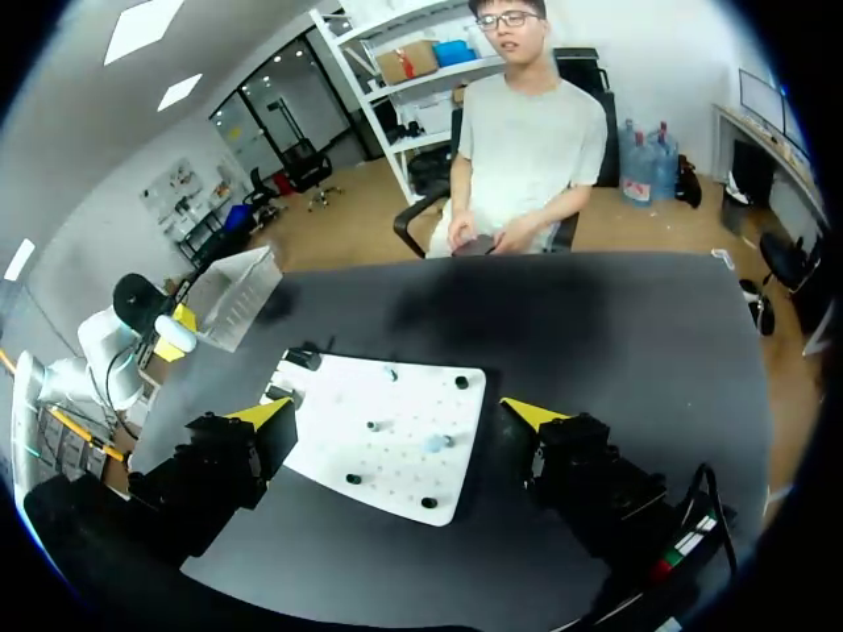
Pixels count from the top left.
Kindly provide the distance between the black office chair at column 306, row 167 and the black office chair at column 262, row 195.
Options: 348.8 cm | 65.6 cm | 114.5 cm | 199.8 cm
114.5 cm
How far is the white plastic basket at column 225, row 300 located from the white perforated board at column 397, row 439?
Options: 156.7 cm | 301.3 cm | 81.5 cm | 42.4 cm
42.4 cm
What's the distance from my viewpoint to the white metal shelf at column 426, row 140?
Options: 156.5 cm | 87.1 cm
156.5 cm
